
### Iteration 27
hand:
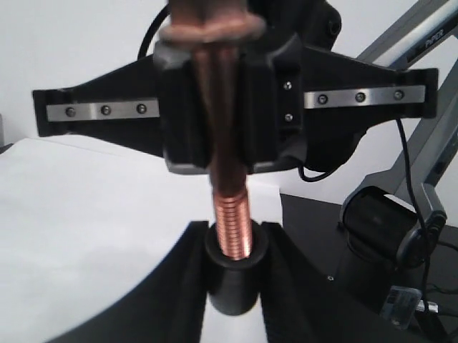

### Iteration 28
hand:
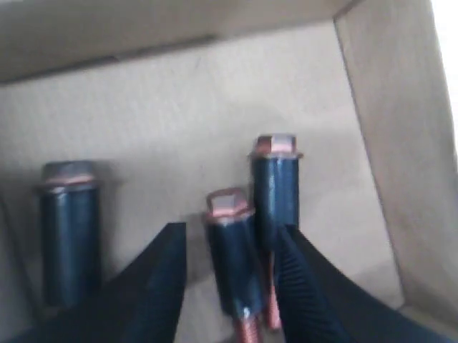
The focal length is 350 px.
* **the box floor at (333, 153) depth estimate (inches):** 7
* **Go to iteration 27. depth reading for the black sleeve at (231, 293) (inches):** 4
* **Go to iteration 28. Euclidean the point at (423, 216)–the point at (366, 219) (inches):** 1
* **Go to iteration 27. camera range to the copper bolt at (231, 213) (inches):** 4
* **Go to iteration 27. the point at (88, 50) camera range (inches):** 26
